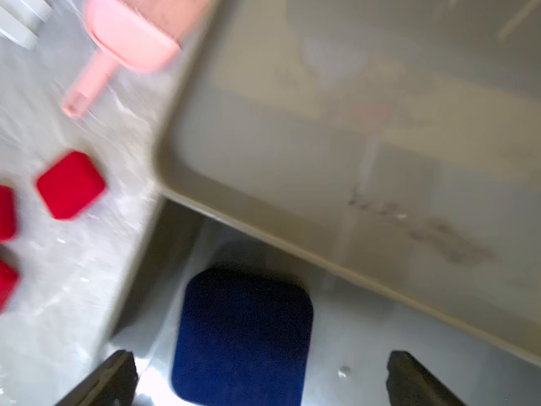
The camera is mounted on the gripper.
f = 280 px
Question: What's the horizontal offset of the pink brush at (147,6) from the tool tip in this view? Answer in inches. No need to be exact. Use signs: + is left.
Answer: 5

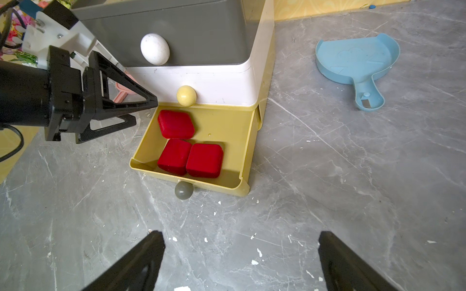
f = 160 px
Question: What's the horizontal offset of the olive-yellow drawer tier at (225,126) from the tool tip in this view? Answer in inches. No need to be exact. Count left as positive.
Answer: 1

